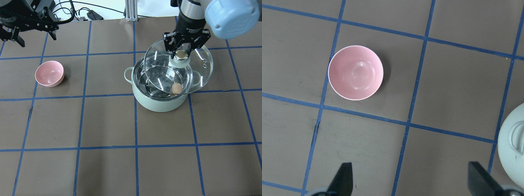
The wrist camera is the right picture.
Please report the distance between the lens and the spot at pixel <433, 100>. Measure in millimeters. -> roughly 513 millimeters
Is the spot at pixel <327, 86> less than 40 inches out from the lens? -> yes
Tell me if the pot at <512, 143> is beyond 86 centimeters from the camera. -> no
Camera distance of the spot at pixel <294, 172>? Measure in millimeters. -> roughly 515 millimeters
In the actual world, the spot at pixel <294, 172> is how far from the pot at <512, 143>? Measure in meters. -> roughly 0.581 meters
